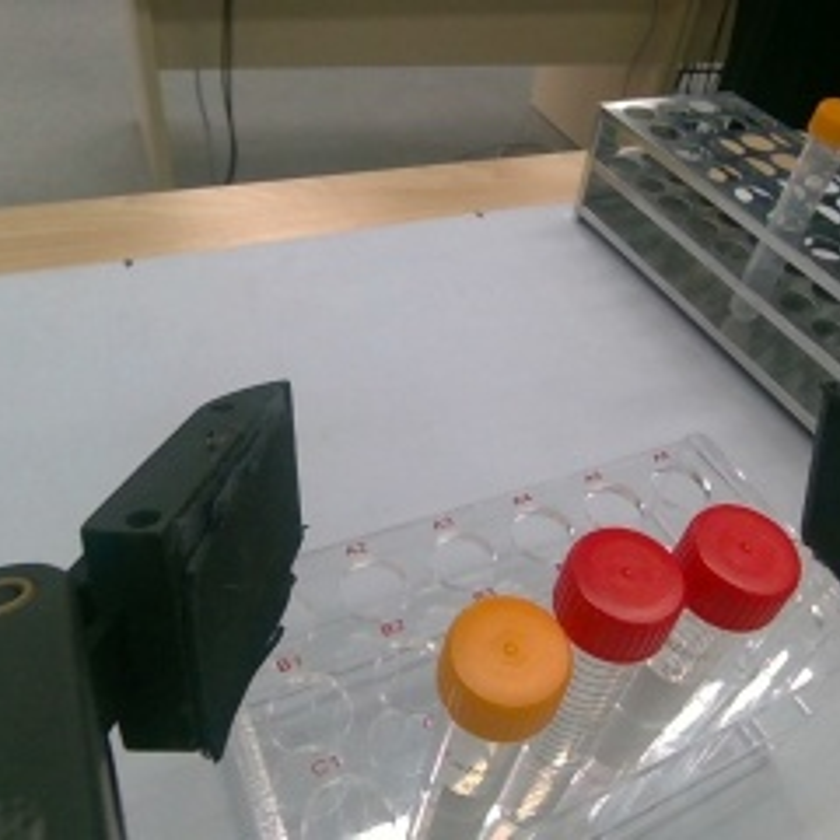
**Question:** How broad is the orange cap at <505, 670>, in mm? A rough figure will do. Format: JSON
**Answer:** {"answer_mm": 20}

